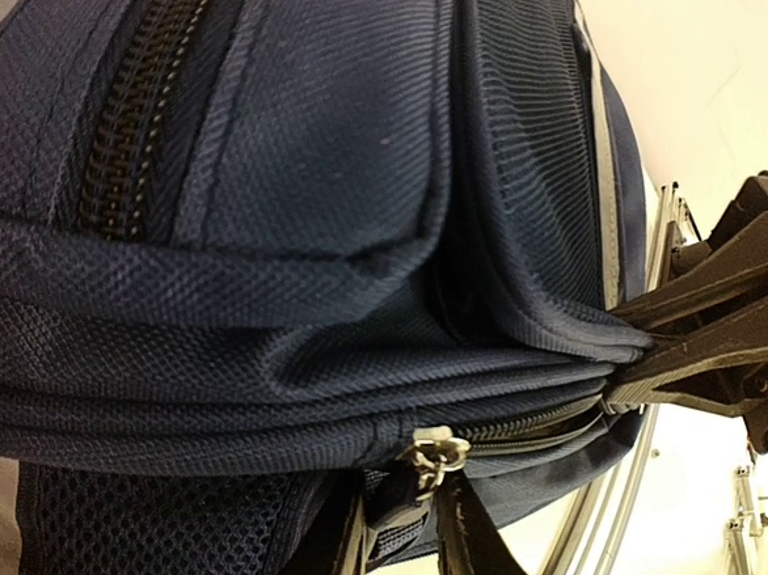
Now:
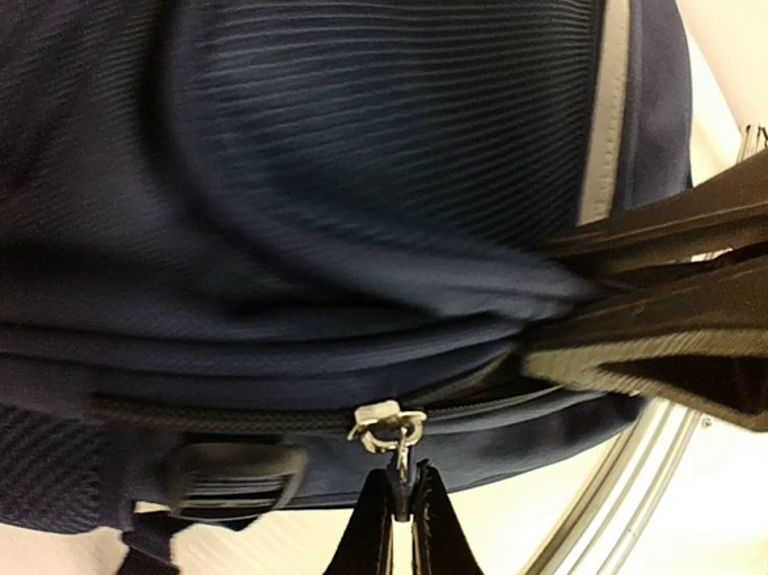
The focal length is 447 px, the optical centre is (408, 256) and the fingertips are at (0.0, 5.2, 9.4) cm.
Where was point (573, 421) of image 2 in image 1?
[594, 453]
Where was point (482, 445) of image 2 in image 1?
[546, 475]
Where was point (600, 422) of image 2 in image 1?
[611, 450]
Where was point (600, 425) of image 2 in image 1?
[611, 452]
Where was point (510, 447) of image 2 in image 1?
[562, 474]
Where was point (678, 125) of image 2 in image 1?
[640, 210]
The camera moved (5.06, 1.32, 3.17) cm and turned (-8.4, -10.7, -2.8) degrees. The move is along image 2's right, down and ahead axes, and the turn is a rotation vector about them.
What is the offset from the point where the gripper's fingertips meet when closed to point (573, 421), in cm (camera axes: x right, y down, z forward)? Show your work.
In image 1: (594, 453)
Lens distortion: too large to triangulate
Depth by eye: about 11.9 cm
Right of the camera: about 4.8 cm
Down from the camera: about 4.8 cm
Offset = (right, down, depth) - fingertips = (4.8, 4.8, 11.9) - (0.0, 5.2, 9.4) = (4.8, -0.4, 2.5) cm
Between the fingers? no
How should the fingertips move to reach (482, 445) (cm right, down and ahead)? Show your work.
In image 1: (546, 475)
Lens distortion: too large to triangulate
Depth by eye: about 10.9 cm
Right of the camera: about 2.0 cm
Down from the camera: about 5.0 cm
Offset = (right, down, depth) - fingertips = (2.0, 5.0, 10.9) - (0.0, 5.2, 9.4) = (2.0, -0.2, 1.5) cm
Between the fingers? maybe
